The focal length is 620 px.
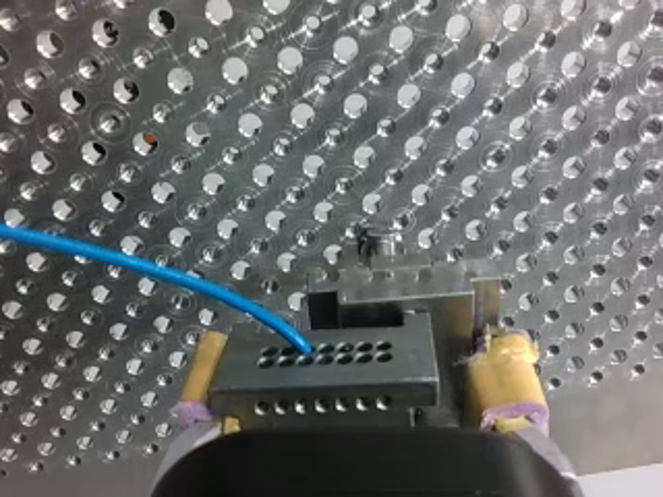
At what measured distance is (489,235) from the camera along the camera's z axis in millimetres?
257

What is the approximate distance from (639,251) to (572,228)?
32mm

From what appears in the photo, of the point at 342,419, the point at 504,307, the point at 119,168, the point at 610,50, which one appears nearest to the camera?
the point at 342,419

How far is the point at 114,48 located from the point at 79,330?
124mm

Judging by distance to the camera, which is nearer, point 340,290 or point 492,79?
point 340,290

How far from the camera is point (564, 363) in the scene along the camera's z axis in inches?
11.34

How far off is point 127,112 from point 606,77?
0.175 m

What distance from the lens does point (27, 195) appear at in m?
0.248

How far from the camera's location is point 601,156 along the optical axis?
241 mm

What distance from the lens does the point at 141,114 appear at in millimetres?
233

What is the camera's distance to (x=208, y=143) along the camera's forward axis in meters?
0.238

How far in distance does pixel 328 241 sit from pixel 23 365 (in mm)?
151

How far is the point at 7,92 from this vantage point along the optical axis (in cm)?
22.9

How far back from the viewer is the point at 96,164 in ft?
0.793

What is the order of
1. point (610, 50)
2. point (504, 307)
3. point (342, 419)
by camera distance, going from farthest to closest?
point (504, 307), point (610, 50), point (342, 419)

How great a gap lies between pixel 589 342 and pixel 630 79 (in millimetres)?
119

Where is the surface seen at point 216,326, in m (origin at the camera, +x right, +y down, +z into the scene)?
(-0.051, 0.034, 0.277)

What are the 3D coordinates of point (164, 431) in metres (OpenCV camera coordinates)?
(-0.081, 0.089, 0.306)

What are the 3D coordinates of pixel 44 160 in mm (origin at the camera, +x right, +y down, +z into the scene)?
(-108, -33, 241)

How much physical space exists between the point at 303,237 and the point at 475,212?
71 mm

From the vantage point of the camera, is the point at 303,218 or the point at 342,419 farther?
the point at 303,218

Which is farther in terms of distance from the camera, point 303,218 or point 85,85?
point 303,218

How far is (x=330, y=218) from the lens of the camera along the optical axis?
253 millimetres
